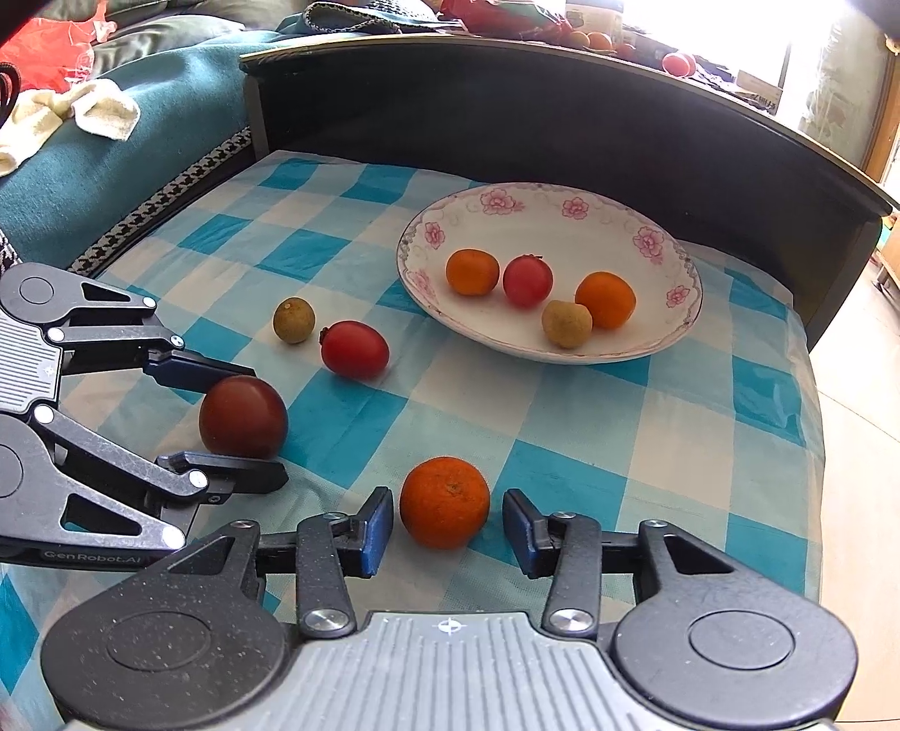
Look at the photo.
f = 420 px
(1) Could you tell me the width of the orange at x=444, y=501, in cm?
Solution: 3.0 cm
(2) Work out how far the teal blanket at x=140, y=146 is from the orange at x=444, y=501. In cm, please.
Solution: 42.5 cm
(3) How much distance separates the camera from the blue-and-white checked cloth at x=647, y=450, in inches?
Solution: 7.0 in
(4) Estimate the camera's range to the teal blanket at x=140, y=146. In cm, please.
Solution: 26.2 cm
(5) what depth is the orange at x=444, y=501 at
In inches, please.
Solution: 5.0 in
